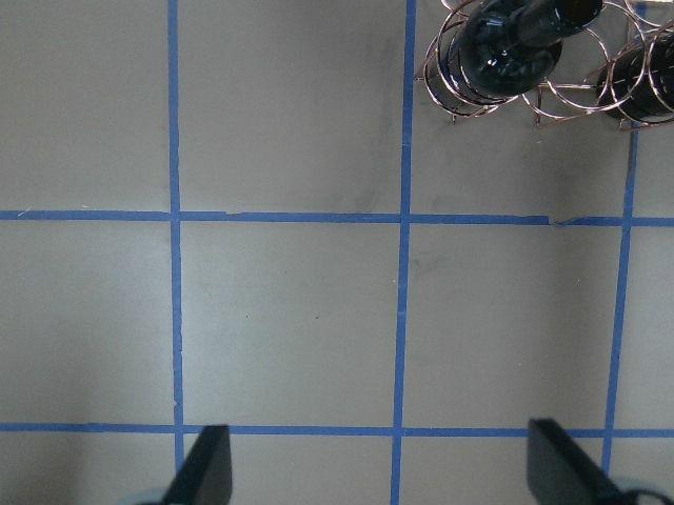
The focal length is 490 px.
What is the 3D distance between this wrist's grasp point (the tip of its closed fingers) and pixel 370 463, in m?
0.43

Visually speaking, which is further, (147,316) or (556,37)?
(147,316)

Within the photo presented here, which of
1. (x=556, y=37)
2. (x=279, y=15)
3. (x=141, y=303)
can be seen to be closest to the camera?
(x=556, y=37)

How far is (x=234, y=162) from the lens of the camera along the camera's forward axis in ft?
1.68

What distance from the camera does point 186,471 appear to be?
116 mm

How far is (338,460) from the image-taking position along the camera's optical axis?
1.810ft

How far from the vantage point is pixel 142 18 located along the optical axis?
0.49 metres

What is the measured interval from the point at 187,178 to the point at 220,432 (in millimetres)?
418

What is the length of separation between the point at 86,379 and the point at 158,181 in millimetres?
236

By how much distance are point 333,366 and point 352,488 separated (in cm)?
14.7

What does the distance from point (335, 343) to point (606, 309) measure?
29.9cm

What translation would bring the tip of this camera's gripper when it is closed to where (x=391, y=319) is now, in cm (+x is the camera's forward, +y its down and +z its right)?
(37.3, 1.7, 4.2)

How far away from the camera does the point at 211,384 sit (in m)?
0.54

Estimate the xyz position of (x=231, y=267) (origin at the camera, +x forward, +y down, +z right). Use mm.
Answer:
(525, 20, -121)

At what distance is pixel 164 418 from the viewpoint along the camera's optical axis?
545 millimetres

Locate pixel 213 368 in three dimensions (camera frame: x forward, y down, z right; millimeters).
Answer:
(539, 132, -144)

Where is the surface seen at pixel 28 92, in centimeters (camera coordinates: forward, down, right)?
(50.3, -16.4, -32.7)

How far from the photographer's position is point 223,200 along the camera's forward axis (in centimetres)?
51.7

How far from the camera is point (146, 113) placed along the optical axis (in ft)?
1.66

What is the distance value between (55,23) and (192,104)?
16.1cm

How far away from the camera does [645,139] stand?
511mm

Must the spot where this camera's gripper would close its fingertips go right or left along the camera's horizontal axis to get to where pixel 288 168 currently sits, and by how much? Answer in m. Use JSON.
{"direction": "left", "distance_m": 0.069}

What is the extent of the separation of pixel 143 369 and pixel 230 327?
0.355 feet

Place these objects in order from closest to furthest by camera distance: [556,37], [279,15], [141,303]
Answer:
[556,37] < [279,15] < [141,303]

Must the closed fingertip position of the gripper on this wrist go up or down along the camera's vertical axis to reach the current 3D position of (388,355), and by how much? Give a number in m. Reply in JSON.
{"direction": "down", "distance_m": 0.057}

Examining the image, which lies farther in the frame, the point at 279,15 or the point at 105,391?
the point at 105,391

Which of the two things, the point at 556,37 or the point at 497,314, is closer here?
the point at 556,37
